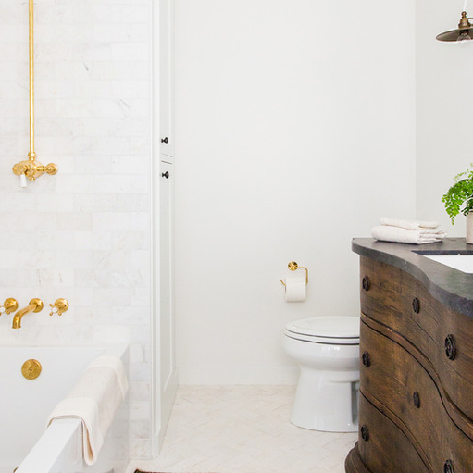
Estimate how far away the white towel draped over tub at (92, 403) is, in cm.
178.6
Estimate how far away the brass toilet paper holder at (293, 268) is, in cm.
305.1
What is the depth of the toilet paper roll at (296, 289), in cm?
302.3
